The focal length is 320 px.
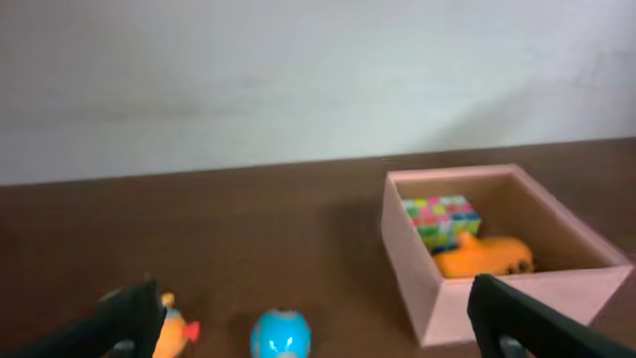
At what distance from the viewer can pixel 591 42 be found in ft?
1.98

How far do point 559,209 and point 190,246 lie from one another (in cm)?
48.9

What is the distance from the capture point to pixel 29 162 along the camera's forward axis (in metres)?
0.59

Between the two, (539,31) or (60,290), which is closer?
(60,290)

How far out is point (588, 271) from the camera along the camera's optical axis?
11.48 inches

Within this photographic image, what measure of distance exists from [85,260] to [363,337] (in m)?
0.39

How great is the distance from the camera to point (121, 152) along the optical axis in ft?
1.99

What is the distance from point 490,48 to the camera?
585mm

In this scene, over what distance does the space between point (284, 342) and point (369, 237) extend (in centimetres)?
22.6

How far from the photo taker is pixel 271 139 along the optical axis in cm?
63.1

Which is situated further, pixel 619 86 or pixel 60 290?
pixel 619 86

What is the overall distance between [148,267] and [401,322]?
1.108 ft

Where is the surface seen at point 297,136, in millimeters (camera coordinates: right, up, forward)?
(-43, 85, 634)

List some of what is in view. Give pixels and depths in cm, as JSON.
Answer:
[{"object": "white wall", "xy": [297, 81], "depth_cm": 57.5}]

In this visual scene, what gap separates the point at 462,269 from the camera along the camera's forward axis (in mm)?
349

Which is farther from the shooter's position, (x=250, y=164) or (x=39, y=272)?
(x=250, y=164)

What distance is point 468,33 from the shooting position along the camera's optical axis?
0.56 metres

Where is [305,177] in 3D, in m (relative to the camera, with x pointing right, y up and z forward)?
(-0.027, 0.005, 0.623)
